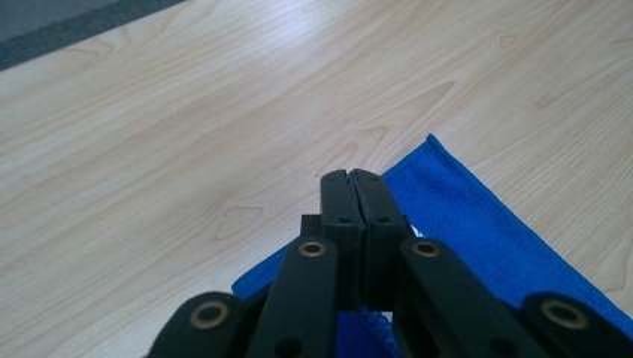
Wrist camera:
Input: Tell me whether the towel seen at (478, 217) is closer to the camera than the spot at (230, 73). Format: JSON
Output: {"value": true}
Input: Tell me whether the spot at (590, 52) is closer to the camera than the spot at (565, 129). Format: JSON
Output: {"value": false}
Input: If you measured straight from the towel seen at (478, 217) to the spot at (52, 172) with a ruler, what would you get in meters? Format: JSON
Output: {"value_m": 0.255}
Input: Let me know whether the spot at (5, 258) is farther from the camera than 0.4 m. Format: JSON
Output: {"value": false}
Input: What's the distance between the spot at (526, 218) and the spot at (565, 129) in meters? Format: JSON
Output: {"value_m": 0.085}
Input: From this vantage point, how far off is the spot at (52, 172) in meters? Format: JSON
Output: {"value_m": 0.191}
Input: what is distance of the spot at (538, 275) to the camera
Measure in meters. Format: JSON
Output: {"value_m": 0.180}
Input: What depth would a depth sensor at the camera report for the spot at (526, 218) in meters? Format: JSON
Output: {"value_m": 0.197}
